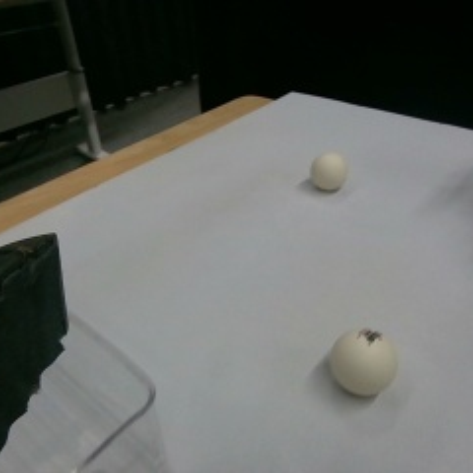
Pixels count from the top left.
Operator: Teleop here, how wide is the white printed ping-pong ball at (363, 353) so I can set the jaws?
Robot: About 3.9 centimetres, judging by the image.
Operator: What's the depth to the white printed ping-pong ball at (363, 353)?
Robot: Roughly 25.1 centimetres.
